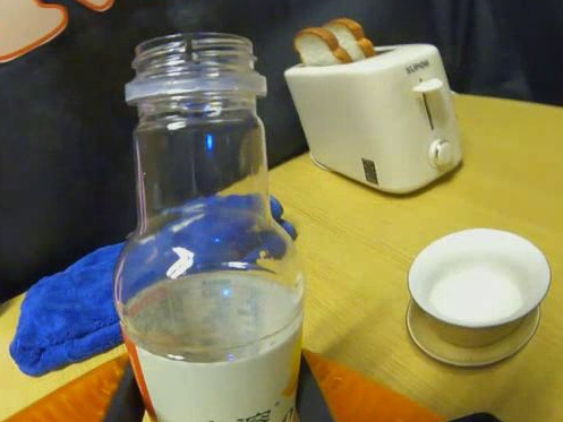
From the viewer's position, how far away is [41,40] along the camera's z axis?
0.32 m

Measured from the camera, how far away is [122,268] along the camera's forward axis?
0.298ft

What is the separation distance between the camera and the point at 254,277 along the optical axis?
0.09m

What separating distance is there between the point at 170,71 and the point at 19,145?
413mm

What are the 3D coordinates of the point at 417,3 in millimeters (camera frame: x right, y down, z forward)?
(249, -388, 490)

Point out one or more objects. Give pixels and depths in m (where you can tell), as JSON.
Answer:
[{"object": "water bottle", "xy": [210, 290]}, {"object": "open teacup", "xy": [477, 290], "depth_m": 0.211}, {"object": "blue cloth", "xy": [66, 311], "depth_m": 0.288}, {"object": "toaster", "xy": [382, 118], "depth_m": 0.332}]

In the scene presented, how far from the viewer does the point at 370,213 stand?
1.225 ft

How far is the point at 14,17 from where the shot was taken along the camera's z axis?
0.936ft

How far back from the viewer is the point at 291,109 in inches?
21.49

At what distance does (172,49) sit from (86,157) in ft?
1.32

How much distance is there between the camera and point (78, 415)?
0.08 meters

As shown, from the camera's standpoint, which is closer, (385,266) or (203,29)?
(385,266)

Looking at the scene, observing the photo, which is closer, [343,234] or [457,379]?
[457,379]

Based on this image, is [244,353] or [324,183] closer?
[244,353]

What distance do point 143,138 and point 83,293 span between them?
0.30 m

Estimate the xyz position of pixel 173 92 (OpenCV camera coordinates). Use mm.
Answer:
(-25, -32, 79)

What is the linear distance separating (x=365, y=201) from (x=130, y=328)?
13.37 inches

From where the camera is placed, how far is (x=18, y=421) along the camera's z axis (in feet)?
0.21
